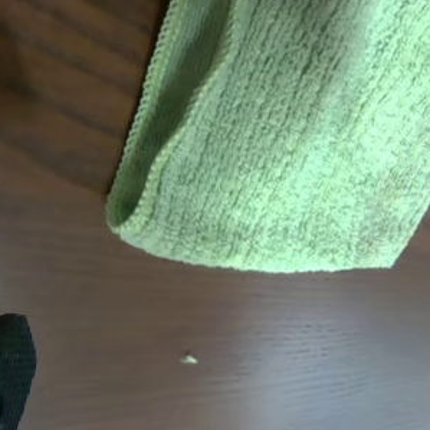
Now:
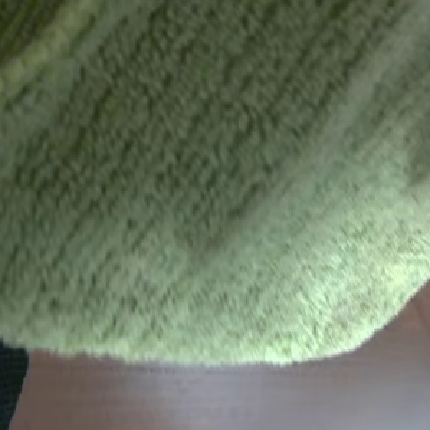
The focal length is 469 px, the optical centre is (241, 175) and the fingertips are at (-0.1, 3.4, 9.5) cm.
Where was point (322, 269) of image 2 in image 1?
[343, 207]
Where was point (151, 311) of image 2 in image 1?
[249, 239]
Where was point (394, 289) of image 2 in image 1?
[403, 216]
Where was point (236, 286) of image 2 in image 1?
[291, 222]
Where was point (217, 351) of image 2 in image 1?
[290, 262]
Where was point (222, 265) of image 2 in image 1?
[280, 210]
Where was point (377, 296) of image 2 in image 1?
[390, 222]
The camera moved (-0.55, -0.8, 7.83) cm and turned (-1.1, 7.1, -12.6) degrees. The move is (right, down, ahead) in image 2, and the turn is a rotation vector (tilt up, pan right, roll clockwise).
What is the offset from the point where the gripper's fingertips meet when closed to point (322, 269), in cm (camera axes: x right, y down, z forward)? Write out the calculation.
In image 1: (343, 207)
Lens distortion: small
Without the rotation = (343, 207) rotated by (1.1, -7.1, 12.6) degrees = (276, 212)
Disparity in y = 212 − 269 = -57 px
Pixels from centre = 212 − 175 = 37 px
Depth = (focal length × move down − pixels from centre × move ahead) ÷ disparity = (469 × (-0.8) − 37 × 7.83) ÷ (-57) = (-375.2 − 289.71) ÷ (-57) = -664.91 ÷ (-57) = 11.7 cm
Right of the camera = (x − centre x) × depth ÷ focal length = (322 − 241) × 11.7 ÷ 469 = 2.0 cm
Down from the camera = (y − centre y) × depth ÷ focal length = (269 − 175) × 11.7 ÷ 469 = 2.3 cm
Offset = (right, down, depth) − fingertips = (2.0, 2.3, 11.7) − (-0.1, 3.4, 9.5) = (2.1, -1.1, 2.2) cm
Would closing now pinch that exact spot? no
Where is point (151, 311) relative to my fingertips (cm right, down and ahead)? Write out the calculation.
In image 1: (249, 239)
Lens distortion: small
Without the rotation = (249, 239) rotated by (1.1, -7.1, 12.6) degrees = (178, 224)
Disparity in y = 224 − 311 = -87 px
Pixels from centre = 224 − 175 = 49 px
Depth = (focal length × move down − pixels from centre × move ahead) ÷ disparity = (469 × (-0.8) − 49 × 7.83) ÷ (-87) = (-375.2 − 383.67) ÷ (-87) = -758.87 ÷ (-87) = 8.7 cm
Right of the camera = (x − centre x) × depth ÷ focal length = (151 − 241) × 8.7 ÷ 469 = -1.7 cm
Down from the camera = (y − centre y) × depth ÷ focal length = (311 − 175) × 8.7 ÷ 469 = 2.5 cm
Offset = (right, down, depth) − fingertips = (-1.7, 2.5, 8.7) − (-0.1, 3.4, 9.5) = (-1.6, -0.9, -0.8) cm
Would closing now pinch that exact spot? maybe
